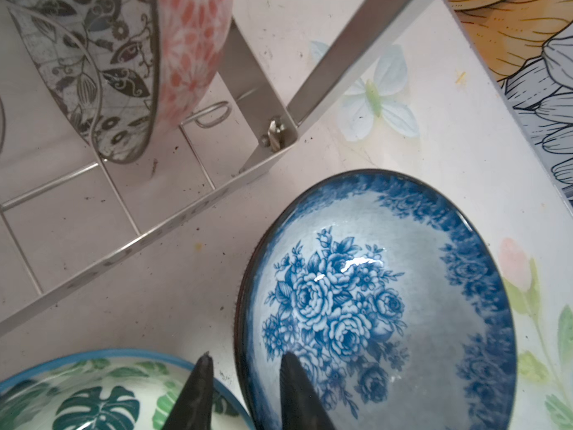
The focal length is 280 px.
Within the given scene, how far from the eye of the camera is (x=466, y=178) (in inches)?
11.07

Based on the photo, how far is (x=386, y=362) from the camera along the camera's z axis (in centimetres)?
15.3

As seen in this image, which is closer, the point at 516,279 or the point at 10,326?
the point at 10,326

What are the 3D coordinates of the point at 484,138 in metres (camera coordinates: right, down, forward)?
(0.193, -0.071, 0.306)

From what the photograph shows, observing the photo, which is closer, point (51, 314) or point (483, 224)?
point (51, 314)

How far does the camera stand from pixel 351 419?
134mm

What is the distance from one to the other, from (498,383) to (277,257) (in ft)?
0.34

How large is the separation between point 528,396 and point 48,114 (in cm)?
39.3

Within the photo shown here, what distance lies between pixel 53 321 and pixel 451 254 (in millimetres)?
191

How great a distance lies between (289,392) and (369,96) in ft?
0.75

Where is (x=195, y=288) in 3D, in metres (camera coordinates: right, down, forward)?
(-0.053, 0.039, 0.153)

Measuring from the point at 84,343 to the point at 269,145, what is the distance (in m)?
0.12

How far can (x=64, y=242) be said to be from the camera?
0.13 metres

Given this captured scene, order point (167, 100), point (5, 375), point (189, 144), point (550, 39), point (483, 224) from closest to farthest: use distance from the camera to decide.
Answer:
point (167, 100) → point (5, 375) → point (189, 144) → point (483, 224) → point (550, 39)

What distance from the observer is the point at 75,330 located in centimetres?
12.2

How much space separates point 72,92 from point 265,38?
0.475ft

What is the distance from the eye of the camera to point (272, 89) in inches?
4.58

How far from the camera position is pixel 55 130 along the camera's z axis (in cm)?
13.4

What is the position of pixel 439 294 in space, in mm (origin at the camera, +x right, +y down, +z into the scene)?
(74, 37, 151)

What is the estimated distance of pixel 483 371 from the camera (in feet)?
0.44

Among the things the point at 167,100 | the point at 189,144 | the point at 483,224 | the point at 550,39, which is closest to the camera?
the point at 167,100

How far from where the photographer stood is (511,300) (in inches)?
10.78

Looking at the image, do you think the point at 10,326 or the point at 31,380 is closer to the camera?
the point at 31,380
